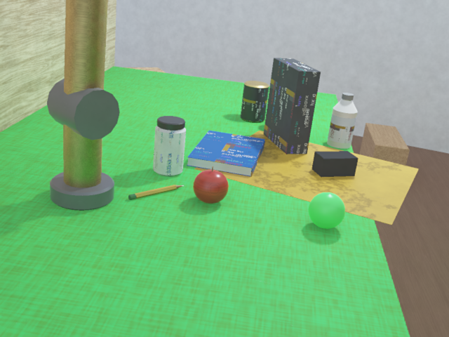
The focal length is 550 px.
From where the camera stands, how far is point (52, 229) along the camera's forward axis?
90.6cm

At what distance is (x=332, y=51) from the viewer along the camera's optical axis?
14.528 ft

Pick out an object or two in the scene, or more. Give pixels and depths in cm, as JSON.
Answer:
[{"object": "book", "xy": [227, 153], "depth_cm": 127.5}, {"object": "bottle", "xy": [342, 123], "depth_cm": 144.2}]

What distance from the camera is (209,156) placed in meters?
1.245

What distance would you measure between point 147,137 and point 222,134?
0.626ft

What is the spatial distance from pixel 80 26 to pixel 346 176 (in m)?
0.690

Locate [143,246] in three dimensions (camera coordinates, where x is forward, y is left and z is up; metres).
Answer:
(0.885, 0.131, -0.126)

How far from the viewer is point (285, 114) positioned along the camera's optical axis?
137.1cm

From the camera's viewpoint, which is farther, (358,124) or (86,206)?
(358,124)

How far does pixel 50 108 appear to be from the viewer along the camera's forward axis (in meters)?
0.963

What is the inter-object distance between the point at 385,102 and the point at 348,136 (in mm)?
3144

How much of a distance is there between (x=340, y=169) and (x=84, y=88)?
0.621 meters

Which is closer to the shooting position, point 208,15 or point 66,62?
point 66,62

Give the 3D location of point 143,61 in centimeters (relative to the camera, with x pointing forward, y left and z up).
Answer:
(500.4, 73.9, 97.5)

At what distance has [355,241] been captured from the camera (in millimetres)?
979

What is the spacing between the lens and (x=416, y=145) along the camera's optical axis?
4445 mm

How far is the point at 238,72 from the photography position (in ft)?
15.561

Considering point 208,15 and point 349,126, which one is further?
point 208,15
